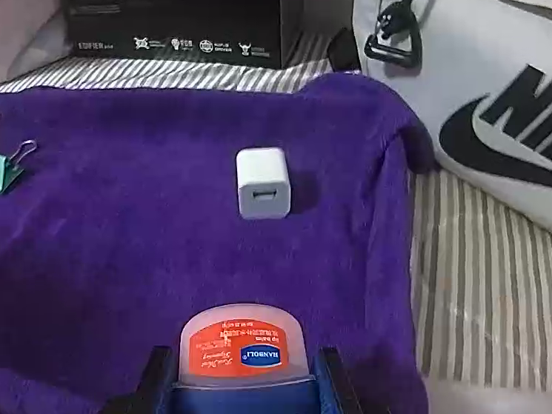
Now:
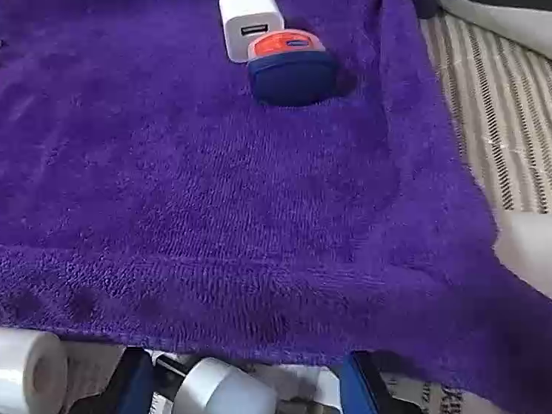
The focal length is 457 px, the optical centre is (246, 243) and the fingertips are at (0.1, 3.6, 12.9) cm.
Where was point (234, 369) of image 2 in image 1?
out of view
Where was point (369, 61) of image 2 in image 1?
[362, 226]
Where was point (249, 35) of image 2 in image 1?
[259, 197]
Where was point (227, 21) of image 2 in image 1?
[242, 184]
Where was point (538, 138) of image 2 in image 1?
[500, 305]
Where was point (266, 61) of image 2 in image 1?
[272, 220]
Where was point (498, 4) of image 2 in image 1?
[488, 172]
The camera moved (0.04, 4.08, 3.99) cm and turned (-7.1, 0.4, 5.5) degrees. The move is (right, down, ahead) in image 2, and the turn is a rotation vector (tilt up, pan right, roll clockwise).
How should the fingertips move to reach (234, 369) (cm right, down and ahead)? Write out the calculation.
Same point in image 1: out of view, so can't triangulate
Depth by eye ≈ 11.7 cm
Right of the camera = (x − centre x) × depth / focal length = (234 − 246) × 11.7 / 457 = -0.3 cm
Down from the camera = (y − centre y) × depth / focal length = (369 − 243) × 11.7 / 457 = 3.2 cm
Offset = (right, down, depth) − fingertips = (-0.3, 3.2, 11.7) − (0.1, 3.6, 12.9) = (-0.4, -0.4, -1.2) cm
Between the fingers? yes
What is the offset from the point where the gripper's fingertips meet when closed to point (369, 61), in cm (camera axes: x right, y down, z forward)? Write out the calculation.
Same point in image 1: (362, 226)
Lens distortion: too large to triangulate
Depth by eye ≈ 19.0 cm
Right of the camera ≈ 5.6 cm
Down from the camera ≈ -8.2 cm
Offset = (right, down, depth) − fingertips = (5.6, -8.2, 19.0) − (0.1, 3.6, 12.9) = (5.5, -11.8, 6.1) cm
Between the fingers? no
